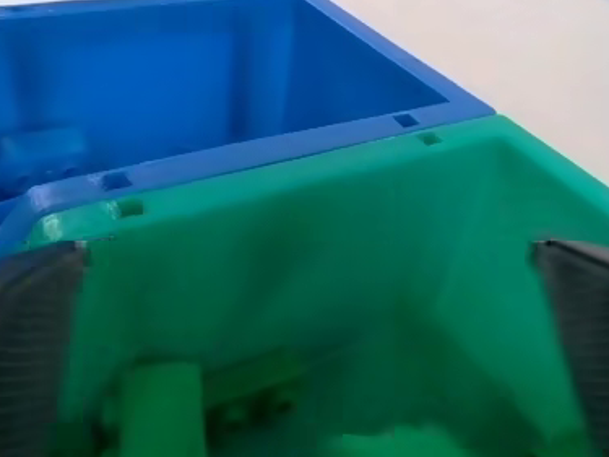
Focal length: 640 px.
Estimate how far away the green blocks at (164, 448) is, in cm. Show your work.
Physical span ~ 2.4 cm
Opposite edges: (106, 448), (207, 448)
Span in pixels = 207 - 106 = 101 px
Depth = focal length * physical span / span in pixels = 640 * 2.4 / 101 = 15.2 cm
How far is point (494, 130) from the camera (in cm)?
19.5
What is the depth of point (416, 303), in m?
0.222
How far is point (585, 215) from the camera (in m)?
0.178
